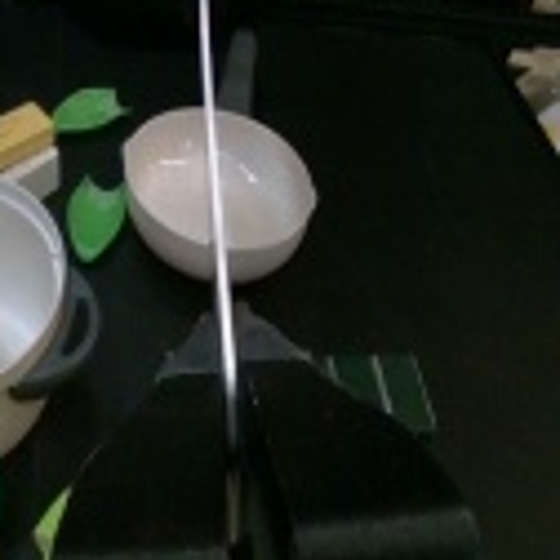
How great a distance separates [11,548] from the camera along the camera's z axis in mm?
311

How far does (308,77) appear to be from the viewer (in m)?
0.618

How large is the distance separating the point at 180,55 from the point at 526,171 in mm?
304

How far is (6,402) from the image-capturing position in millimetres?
303

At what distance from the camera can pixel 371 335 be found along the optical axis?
451 mm

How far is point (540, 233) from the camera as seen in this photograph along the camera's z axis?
552 millimetres

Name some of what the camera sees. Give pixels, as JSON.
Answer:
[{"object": "white bowl", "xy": [220, 193]}]

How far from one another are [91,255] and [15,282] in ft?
0.202

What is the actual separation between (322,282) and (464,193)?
157 millimetres

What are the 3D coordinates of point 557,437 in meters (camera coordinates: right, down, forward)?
(0.163, 0.070, 0.433)

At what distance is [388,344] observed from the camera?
45.0 centimetres

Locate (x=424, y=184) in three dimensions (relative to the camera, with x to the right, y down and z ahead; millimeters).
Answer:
(112, -57, 558)

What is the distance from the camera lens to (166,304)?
1.388 ft

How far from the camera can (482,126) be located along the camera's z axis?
62.9 centimetres

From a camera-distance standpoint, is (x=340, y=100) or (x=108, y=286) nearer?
(x=108, y=286)

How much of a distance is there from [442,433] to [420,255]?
0.394 feet
